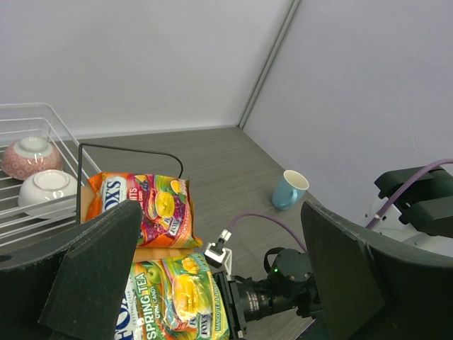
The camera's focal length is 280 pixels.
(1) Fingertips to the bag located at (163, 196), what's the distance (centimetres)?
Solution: 29.1
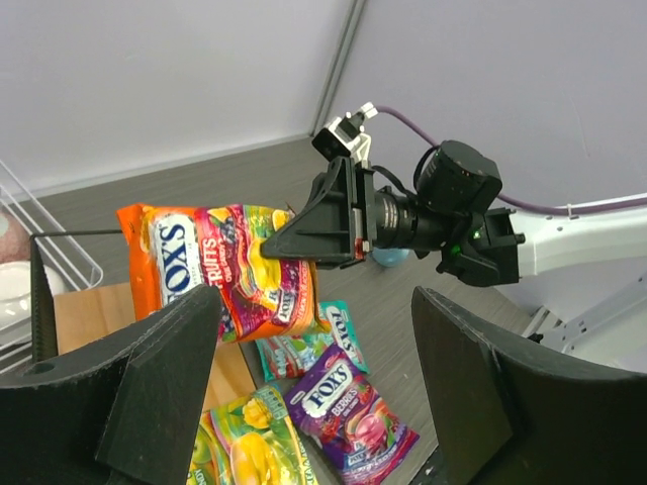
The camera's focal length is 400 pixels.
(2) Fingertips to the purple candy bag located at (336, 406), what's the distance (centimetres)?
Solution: 40.3
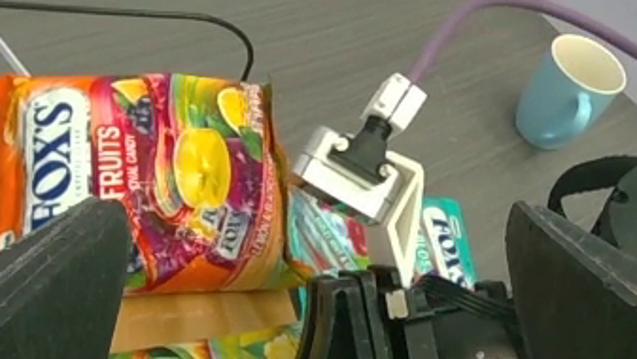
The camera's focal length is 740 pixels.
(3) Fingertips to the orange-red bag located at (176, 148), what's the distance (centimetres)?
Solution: 24.4
